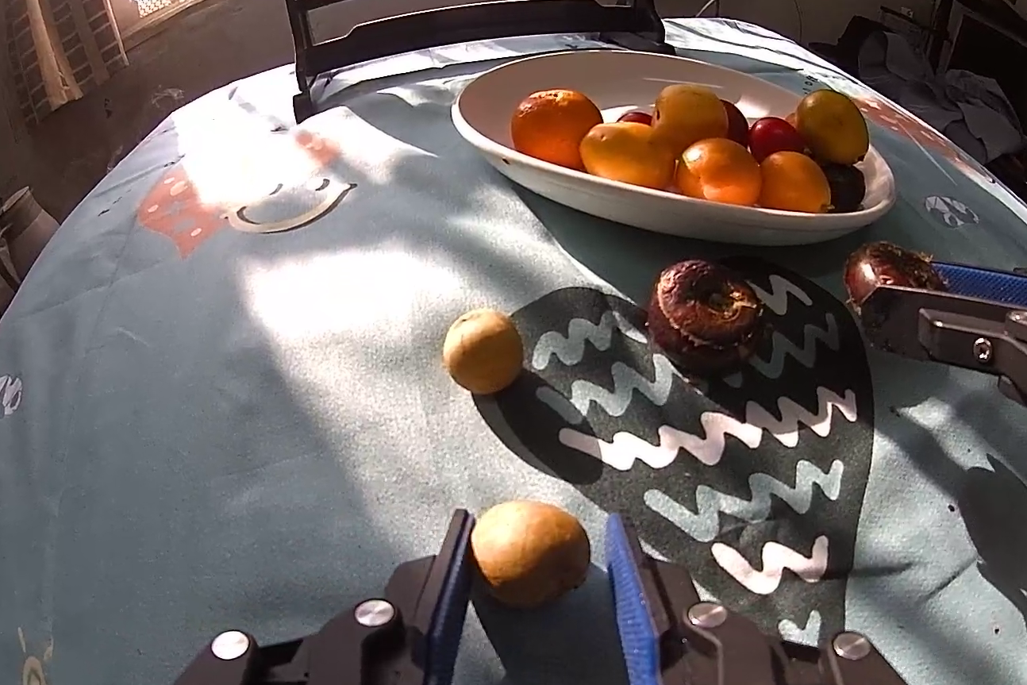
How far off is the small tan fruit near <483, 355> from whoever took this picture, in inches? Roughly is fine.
6 inches
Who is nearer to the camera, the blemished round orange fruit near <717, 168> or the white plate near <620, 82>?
the blemished round orange fruit
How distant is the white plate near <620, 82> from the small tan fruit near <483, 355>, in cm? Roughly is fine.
28 centimetres
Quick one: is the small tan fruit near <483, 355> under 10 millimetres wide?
no
